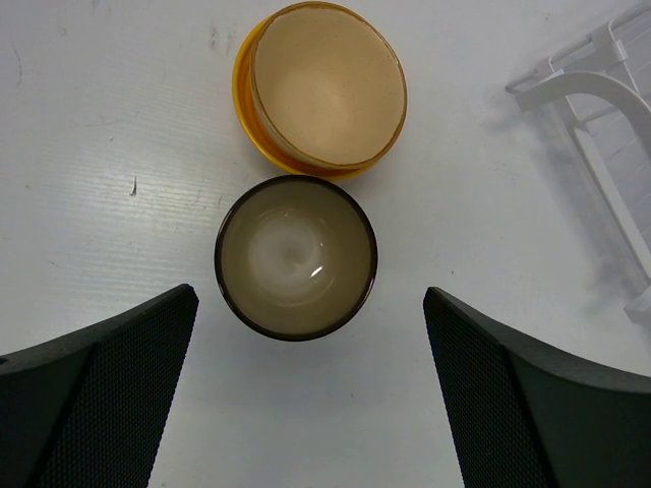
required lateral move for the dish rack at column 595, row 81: Right
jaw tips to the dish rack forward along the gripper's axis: 0.178 meters
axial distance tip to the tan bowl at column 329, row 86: 0.216 meters
